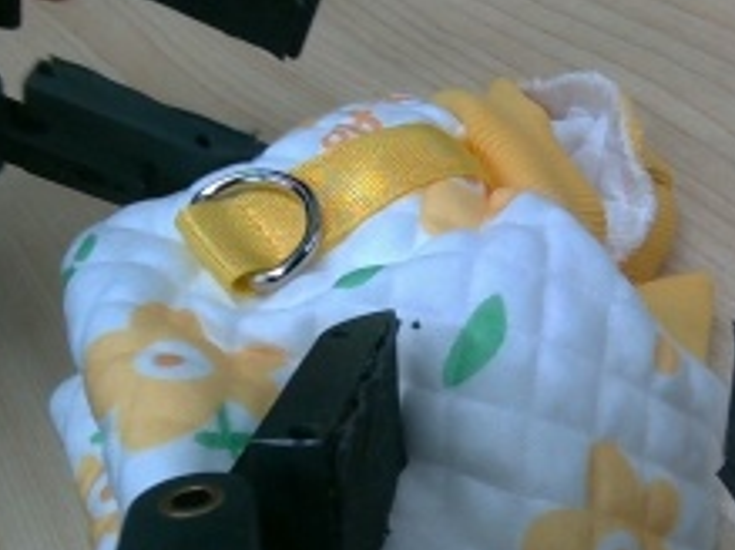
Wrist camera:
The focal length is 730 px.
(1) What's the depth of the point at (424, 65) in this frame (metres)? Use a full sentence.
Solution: Judging by eye, the point at (424, 65) is 0.240 m from the camera.
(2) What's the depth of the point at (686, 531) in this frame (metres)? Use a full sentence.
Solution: Judging by eye, the point at (686, 531) is 0.090 m from the camera.
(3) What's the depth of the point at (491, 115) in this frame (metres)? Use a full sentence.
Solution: Judging by eye, the point at (491, 115) is 0.140 m from the camera.
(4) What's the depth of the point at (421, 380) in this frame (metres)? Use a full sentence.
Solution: Judging by eye, the point at (421, 380) is 0.088 m from the camera.
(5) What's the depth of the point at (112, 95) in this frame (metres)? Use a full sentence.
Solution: Judging by eye, the point at (112, 95) is 0.139 m from the camera.
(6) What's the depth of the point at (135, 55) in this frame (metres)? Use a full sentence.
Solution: Judging by eye, the point at (135, 55) is 0.309 m from the camera.
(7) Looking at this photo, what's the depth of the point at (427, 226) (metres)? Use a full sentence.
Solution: Relative to the camera, the point at (427, 226) sits at a depth of 0.100 m.
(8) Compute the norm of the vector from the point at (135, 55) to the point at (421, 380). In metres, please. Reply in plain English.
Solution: Straight-line distance, the point at (135, 55) to the point at (421, 380): 0.259 m.
